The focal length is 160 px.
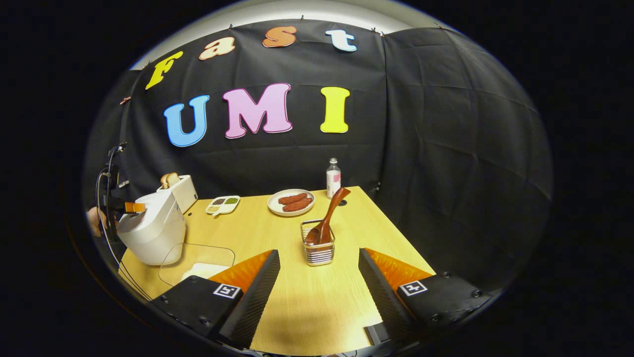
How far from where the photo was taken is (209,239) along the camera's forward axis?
43.2 cm

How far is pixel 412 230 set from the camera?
0.85 metres

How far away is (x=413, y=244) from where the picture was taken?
829 mm

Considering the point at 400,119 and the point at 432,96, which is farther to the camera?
the point at 400,119

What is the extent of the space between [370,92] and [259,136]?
0.74 meters

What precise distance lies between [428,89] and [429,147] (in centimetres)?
39.5

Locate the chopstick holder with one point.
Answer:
[318,250]

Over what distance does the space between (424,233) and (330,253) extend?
29.66 inches

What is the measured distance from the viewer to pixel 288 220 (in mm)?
562

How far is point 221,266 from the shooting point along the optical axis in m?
0.32

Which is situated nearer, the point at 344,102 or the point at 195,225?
the point at 195,225

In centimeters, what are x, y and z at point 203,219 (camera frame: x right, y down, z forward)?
(-50.2, 18.2, 54.7)

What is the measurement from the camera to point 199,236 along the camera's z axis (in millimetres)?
436

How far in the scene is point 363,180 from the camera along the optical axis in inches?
40.94

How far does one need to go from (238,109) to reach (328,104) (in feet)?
1.59

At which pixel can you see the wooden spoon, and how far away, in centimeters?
(336,200), 37.3 centimeters

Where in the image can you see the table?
[307, 307]

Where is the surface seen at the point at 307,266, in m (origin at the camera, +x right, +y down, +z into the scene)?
(-0.027, 0.245, 0.357)

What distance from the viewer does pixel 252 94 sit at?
65.3 cm

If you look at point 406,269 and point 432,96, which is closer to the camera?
point 406,269
